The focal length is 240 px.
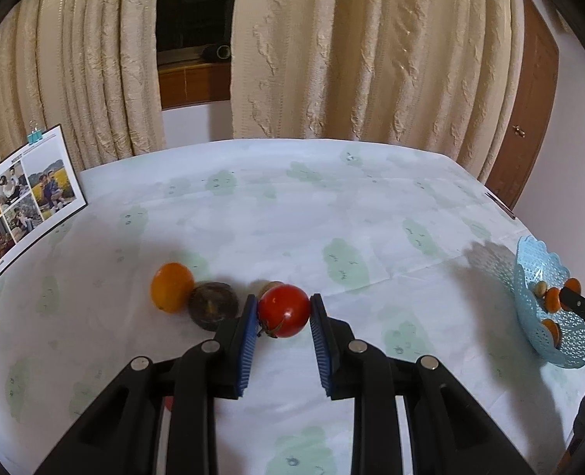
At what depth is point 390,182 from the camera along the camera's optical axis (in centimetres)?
38.0

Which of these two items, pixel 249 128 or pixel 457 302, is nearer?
pixel 457 302

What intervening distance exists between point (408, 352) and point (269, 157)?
34.0cm

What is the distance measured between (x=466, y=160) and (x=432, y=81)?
0.39 metres

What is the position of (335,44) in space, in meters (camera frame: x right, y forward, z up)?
(0.127, 0.495, 0.537)

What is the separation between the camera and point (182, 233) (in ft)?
0.81

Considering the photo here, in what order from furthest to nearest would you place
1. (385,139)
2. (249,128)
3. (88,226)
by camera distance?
(385,139), (249,128), (88,226)

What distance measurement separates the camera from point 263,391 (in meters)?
0.14

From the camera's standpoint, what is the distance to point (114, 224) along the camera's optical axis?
24.5 centimetres

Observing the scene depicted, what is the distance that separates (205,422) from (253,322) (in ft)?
0.20

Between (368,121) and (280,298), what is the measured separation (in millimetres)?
738

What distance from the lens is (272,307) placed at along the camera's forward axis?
0.11 meters

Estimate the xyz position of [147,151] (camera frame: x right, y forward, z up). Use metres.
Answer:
(-0.350, 0.473, 0.210)

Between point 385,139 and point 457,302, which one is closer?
point 457,302

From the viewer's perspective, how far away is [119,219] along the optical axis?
0.25 m

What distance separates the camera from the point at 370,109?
65.0 centimetres

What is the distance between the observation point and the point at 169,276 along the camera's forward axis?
166 mm

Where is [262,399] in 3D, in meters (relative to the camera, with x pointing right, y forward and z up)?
(-0.020, 0.135, -0.111)

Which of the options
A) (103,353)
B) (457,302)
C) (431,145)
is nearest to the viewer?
(103,353)

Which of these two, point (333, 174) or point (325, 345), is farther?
point (333, 174)

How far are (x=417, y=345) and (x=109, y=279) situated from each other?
0.30 m

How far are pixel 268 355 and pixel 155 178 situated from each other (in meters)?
0.31

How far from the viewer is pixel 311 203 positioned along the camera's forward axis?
306 mm
